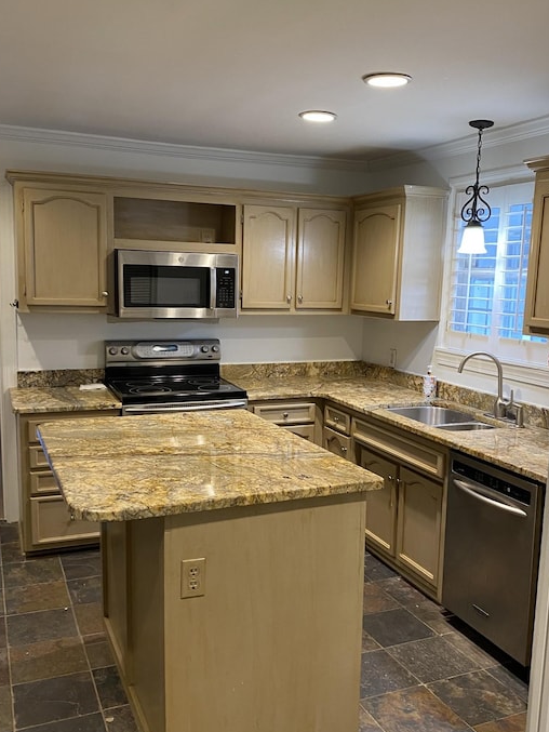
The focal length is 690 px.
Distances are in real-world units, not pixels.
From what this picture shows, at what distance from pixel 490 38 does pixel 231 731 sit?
239cm

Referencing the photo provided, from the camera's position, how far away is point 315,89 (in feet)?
9.99

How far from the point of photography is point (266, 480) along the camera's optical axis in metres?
2.14

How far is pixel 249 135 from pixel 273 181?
77 centimetres

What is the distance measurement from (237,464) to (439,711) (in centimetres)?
129

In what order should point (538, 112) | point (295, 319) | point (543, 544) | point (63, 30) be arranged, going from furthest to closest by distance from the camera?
point (295, 319)
point (538, 112)
point (63, 30)
point (543, 544)

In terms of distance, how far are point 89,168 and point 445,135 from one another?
86.2 inches

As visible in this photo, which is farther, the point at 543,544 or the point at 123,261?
the point at 123,261

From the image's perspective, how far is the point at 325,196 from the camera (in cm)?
472

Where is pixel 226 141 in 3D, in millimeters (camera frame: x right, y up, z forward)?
(-298, 1401, 4347)

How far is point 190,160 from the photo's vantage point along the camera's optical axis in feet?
15.2

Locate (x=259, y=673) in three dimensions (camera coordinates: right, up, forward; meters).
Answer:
(-0.04, -0.95, 2.12)

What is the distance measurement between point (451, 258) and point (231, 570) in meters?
2.89

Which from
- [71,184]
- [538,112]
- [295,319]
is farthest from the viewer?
[295,319]

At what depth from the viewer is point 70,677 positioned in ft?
9.23

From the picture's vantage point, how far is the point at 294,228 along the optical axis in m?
4.68

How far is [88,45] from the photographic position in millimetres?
2556

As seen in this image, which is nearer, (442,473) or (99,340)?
(442,473)

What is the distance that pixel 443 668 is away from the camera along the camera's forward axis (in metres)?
2.91

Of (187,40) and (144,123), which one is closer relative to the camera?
(187,40)

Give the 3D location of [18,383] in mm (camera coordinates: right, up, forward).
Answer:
(-1608, -110, 4400)

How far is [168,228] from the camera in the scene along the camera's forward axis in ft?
15.3

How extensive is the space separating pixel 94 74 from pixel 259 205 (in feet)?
5.79
